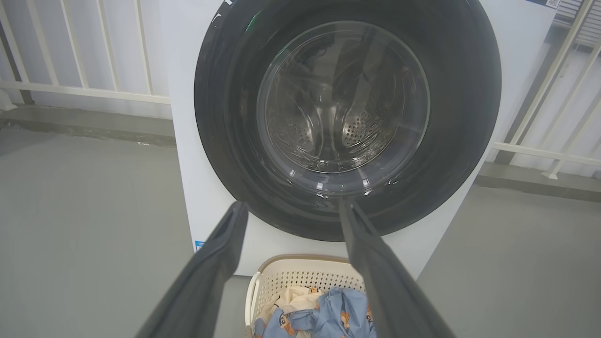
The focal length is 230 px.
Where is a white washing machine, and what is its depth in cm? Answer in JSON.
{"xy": [341, 95], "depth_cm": 41.7}
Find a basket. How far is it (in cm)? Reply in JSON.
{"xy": [322, 272], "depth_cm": 55.2}
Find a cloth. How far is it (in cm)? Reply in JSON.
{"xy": [339, 318], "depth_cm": 46.0}
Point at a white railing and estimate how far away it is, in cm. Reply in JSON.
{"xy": [151, 99], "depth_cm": 116.5}
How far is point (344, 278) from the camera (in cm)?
55.1
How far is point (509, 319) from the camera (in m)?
0.575
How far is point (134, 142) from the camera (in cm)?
125.3
